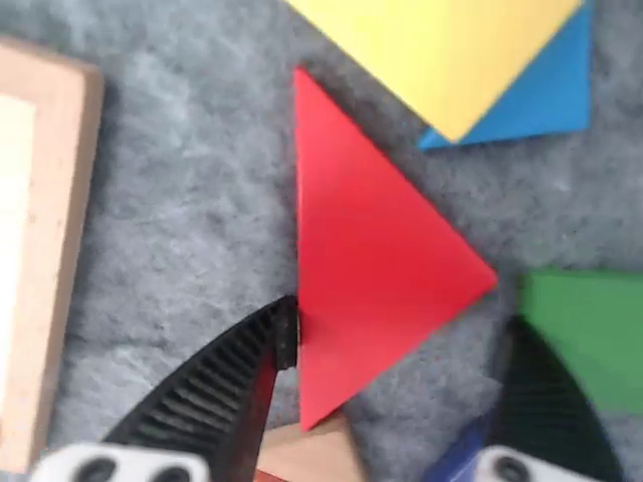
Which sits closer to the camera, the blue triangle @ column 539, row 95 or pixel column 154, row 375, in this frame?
the blue triangle @ column 539, row 95

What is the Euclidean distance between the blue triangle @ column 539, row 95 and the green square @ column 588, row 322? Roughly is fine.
58 millimeters

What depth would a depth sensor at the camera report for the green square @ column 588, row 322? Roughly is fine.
113 millimeters

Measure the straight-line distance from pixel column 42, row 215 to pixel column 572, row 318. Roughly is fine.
129 millimeters

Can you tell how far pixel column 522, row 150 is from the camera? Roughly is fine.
107 millimeters

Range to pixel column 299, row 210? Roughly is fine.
105 millimeters

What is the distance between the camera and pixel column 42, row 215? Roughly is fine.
105 millimeters

